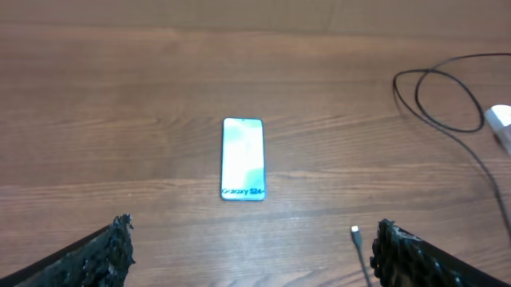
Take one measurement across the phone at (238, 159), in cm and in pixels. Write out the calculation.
Physical size ≈ 7.3 cm
Edges: (222, 159), (263, 159)
Size in the image = 263 − 222 = 41 px
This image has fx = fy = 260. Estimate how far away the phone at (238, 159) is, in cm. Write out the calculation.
Depth = focal length × physical size ÷ size in the image = 260 × 7.3 ÷ 41 = 46.3 cm
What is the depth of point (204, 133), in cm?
47.9
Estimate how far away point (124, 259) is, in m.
0.09
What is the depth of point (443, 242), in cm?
44.6
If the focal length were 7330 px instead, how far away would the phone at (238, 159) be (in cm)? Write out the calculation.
Depth = focal length × physical size ÷ size in the image = 7330 × 7.3 ÷ 41 = 1305.1 cm
